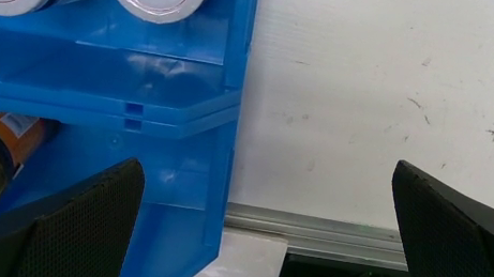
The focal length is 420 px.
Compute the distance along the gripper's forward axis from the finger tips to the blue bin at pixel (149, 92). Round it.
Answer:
0.12 m.
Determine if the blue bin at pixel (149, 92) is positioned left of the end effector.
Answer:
Yep.
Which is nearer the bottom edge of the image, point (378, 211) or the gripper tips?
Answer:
Point (378, 211).
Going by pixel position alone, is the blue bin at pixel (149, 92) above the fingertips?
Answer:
Yep.
